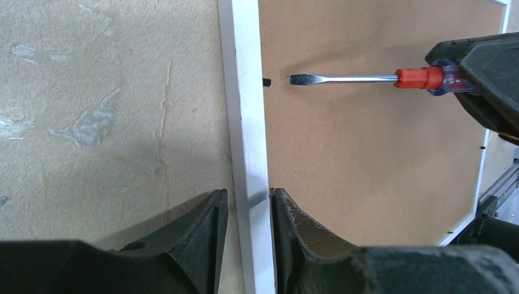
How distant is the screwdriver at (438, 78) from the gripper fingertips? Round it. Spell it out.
Twelve centimetres

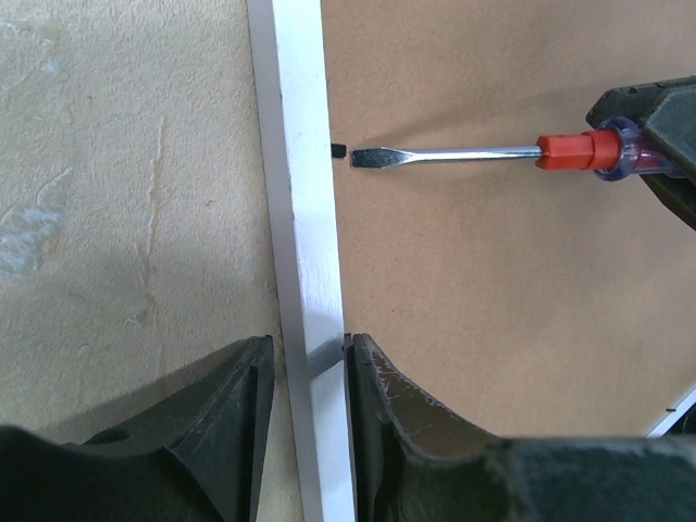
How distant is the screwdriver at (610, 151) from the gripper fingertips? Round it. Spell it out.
Eleven centimetres

